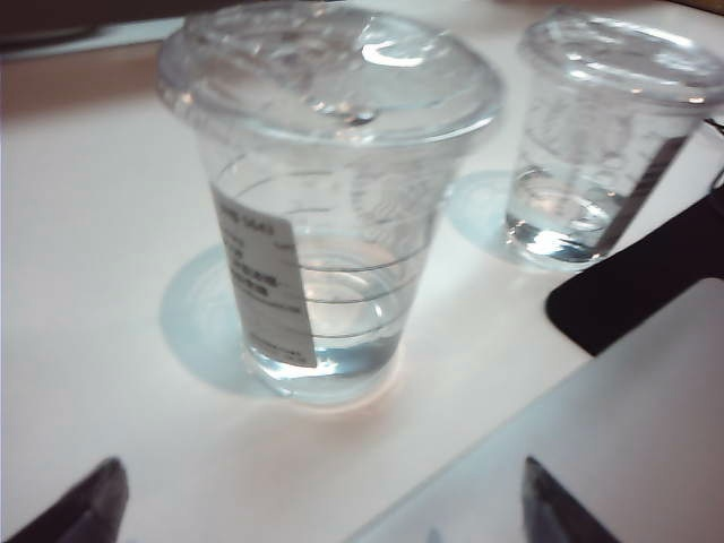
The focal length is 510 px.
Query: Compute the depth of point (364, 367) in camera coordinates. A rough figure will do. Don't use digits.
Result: Twenty-one centimetres.
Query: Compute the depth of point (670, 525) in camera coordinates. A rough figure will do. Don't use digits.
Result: Sixteen centimetres.
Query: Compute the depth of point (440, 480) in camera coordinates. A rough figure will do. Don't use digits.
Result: Sixteen centimetres.
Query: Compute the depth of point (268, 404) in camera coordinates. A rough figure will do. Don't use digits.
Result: Twenty centimetres.
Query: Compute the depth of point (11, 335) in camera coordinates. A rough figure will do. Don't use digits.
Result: Twenty-one centimetres.
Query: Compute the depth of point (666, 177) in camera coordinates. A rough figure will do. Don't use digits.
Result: Thirty-nine centimetres.
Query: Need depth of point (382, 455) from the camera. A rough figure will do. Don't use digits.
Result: Nineteen centimetres.
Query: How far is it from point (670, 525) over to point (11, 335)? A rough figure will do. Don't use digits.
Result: Twenty-five centimetres.
